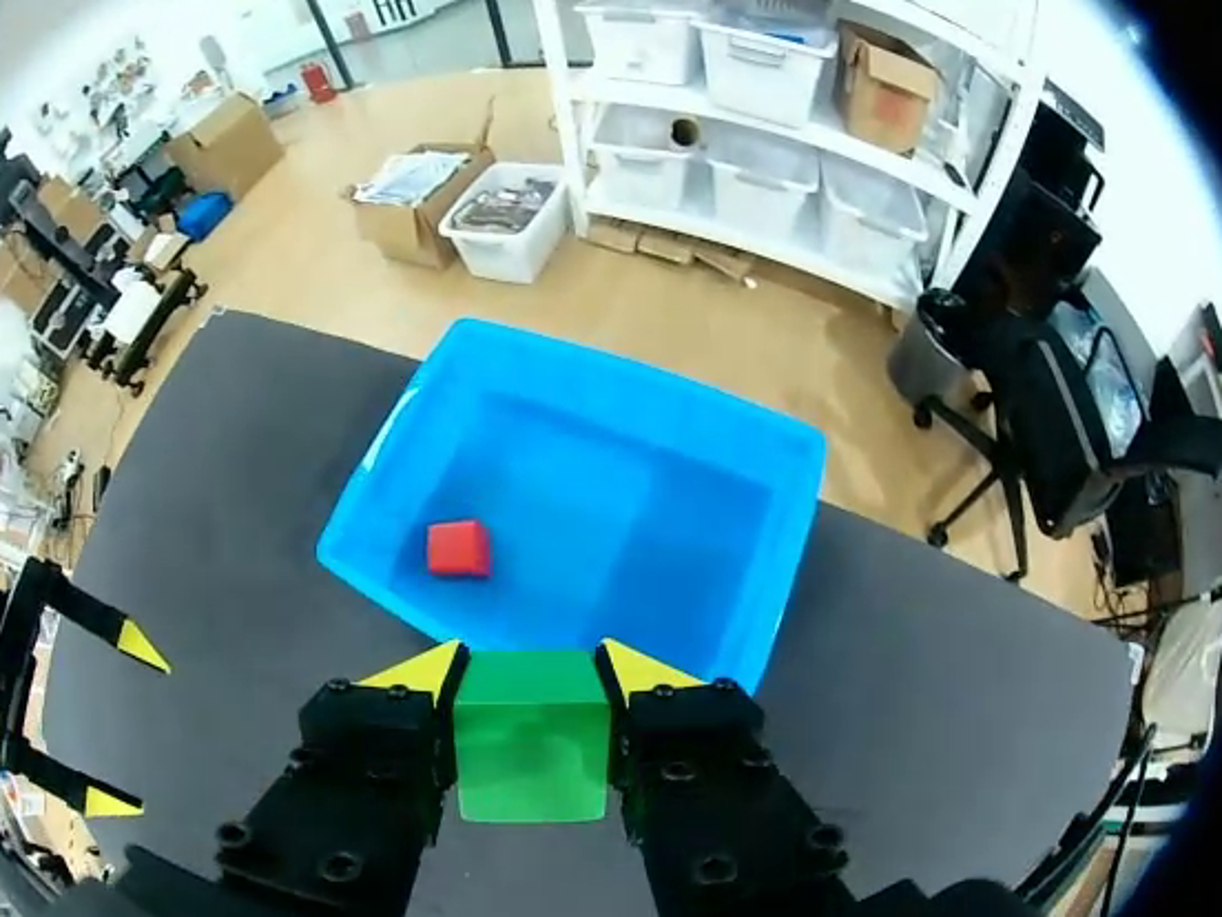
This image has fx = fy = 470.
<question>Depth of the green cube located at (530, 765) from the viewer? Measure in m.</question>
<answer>Looks like 0.087 metres.</answer>
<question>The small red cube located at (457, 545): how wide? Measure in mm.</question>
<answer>That'd be about 34 millimetres.</answer>
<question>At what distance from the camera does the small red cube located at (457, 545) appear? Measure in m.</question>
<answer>Maybe 0.257 metres.</answer>
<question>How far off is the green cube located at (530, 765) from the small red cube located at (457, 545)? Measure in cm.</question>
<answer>It comes to 17.7 centimetres.</answer>
